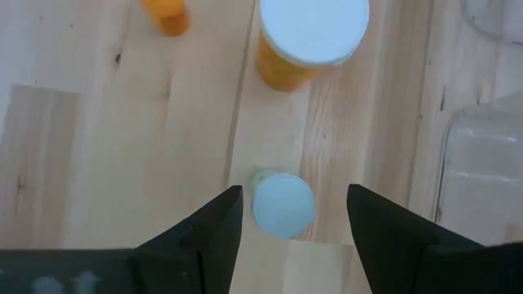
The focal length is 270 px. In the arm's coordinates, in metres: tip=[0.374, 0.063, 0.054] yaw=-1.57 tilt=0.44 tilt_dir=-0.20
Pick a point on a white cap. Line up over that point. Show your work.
White cap: pixel (283, 203)
Spot straight below the gripper: (287, 192)
Offset right in the picture: about -0.002 m
Offset up in the picture: about -0.004 m
Picture right, in the arm's axes = (cos(yaw), sin(yaw)) = (cos(-1.57), sin(-1.57)) = (0.001, -1.000)
Picture up, in the arm's axes = (-sin(yaw), cos(yaw)) = (1.000, 0.001)
Move = offset right * picture right + offset up * picture up = -0.002 * (0.001, -1.000) + (-0.004) * (1.000, 0.001) = (-0.004, 0.002) m
New position = tip + move = (0.374, 0.063) + (-0.004, 0.002) = (0.370, 0.065) m
Length of the move = sqrt((-0.004)^2 + 0.002^2) = 0.004 m
Lined up before moving (within 0.02 m)? 0.004 < 0.02, so yes
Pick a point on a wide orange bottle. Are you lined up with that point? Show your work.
Wide orange bottle: pixel (312, 37)
Spot straight below the gripper: (287, 192)
Offset right in the picture: about 0.008 m
Offset up in the picture: about 0.063 m
Picture right, in the arm's axes = (cos(yaw), sin(yaw)) = (cos(-1.57), sin(-1.57)) = (0.001, -1.000)
Picture up, in the arm's axes = (-sin(yaw), cos(yaw)) = (1.000, 0.001)
Move = offset right * picture right + offset up * picture up = 0.008 * (0.001, -1.000) + 0.063 * (1.000, 0.001) = (0.063, -0.008) m
New position = tip + move = (0.374, 0.063) + (0.063, -0.008) = (0.437, 0.055) m
Length of the move = sqrt(0.063^2 + (-0.008)^2) = 0.064 m
Lined up (within 0.02 m)? 0.064 >= 0.02, so no
